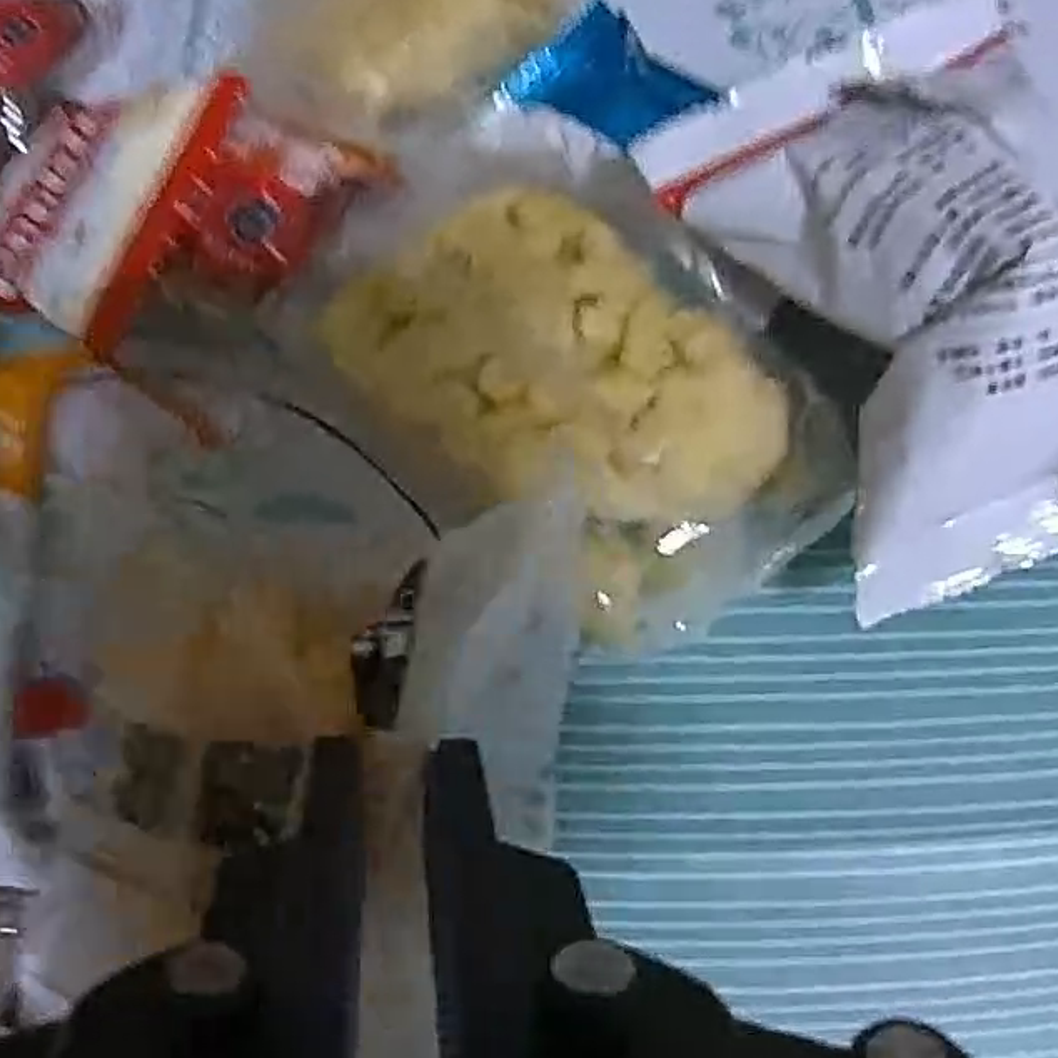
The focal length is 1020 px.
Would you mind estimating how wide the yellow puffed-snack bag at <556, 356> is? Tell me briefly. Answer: 61 mm, roughly.
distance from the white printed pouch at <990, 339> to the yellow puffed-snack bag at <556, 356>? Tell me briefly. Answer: About 78 mm apart.
